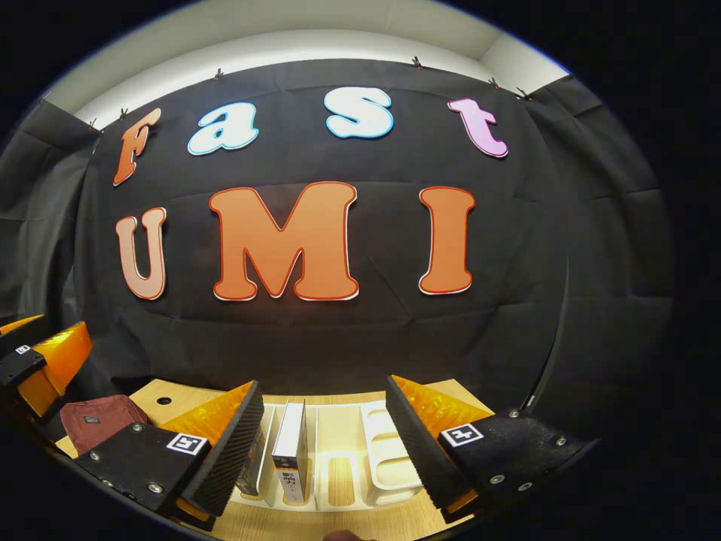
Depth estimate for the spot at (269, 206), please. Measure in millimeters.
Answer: 515mm
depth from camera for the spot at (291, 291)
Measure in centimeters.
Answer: 54.6cm
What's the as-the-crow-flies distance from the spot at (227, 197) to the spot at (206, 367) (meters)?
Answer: 0.574m
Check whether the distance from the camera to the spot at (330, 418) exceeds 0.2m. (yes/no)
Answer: yes
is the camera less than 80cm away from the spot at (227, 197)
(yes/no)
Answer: yes
